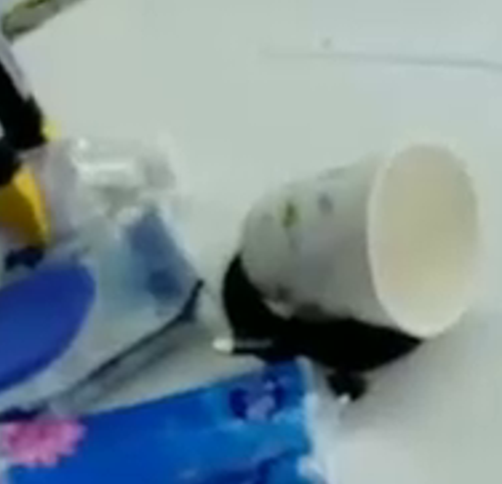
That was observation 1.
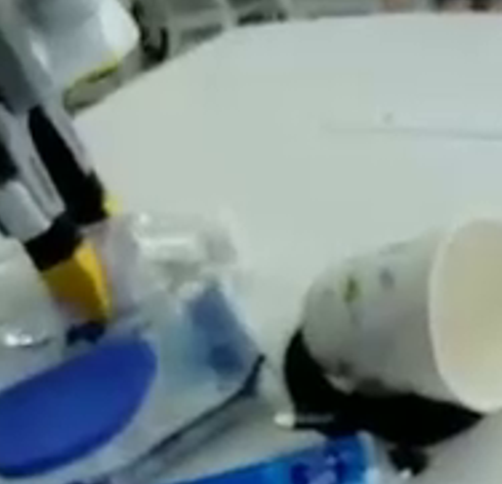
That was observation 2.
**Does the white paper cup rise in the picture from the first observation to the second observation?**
No.

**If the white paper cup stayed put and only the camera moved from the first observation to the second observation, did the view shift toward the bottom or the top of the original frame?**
The top.

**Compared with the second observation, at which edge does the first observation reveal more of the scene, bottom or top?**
Bottom.

